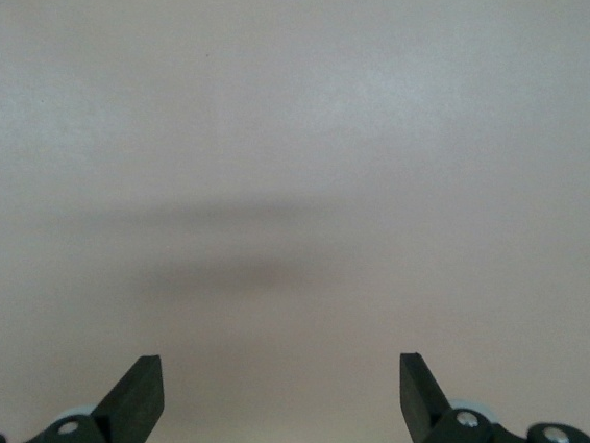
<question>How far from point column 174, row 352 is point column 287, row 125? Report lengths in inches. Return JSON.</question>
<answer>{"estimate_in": 15.2}</answer>
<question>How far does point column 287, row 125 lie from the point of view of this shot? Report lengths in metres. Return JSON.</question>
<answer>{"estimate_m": 0.550}</answer>
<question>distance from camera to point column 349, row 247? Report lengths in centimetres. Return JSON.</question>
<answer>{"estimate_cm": 57.9}</answer>
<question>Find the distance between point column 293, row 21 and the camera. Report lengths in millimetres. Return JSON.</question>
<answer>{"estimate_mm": 523}</answer>
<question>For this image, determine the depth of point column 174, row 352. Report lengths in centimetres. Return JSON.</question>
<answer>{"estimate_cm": 63.0}</answer>
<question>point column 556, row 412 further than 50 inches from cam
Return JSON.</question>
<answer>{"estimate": false}</answer>
